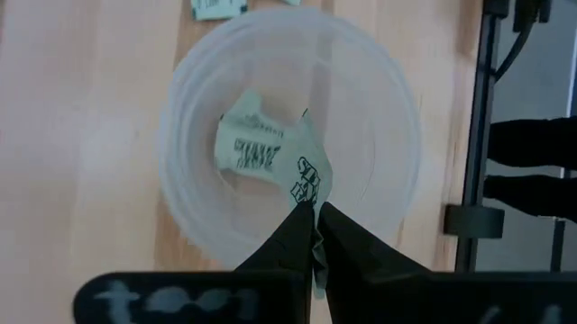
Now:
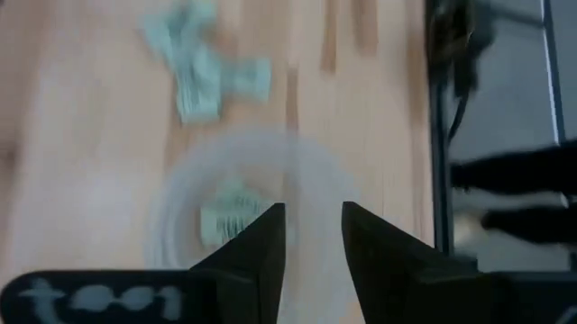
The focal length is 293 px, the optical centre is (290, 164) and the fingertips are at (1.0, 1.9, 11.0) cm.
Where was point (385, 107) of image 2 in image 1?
[430, 35]
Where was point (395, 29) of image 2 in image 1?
out of view
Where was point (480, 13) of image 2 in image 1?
out of view
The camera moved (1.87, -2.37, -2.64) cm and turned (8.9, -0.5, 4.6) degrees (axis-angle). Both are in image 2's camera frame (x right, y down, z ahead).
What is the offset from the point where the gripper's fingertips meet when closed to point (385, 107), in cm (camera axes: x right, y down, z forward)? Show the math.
Match in image 1: (430, 35)
Lens distortion: small
Without the rotation = (430, 35) rotated by (-8.9, 0.5, -4.6) degrees = (417, 76)
Disparity in x = 417 - 385 = 32 px
Pixels from centre = 417 - 290 = 127 px
Depth = (focal length × move right - pixels from centre × move ahead) / disparity = (293 × 1.87 - 127 × (-2.64)) / 32 = (547.91 - (-335.28)) / 32 = 883.19 / 32 = 27.6 cm
Right of the camera = (x - centre x) × depth / focal length = (385 - 290) × 27.6 / 293 = 8.9 cm
Down from the camera = (y - centre y) × depth / focal length = (107 - 164) × 27.6 / 293 = -5.4 cm
From the fingertips = (right, down, depth) - fingertips = (8.9, -5.4, 27.6) - (1.0, 1.9, 11.0) = (7.9, -7.3, 16.6) cm
If I closed now, would that point be between the fingertips? no
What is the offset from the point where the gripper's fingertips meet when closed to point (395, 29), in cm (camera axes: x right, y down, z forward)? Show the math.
Match in image 1: out of view, so can't triangulate
Estimated depth ≈ 29.8 cm
Right of the camera ≈ 10.8 cm
Down from the camera ≈ -13.9 cm
From the fingertips = (right, down, depth) - fingertips = (10.8, -13.9, 29.8) - (1.0, 1.9, 11.0) = (9.8, -15.8, 18.8) cm
If I closed now, would that point be between the fingertips? no
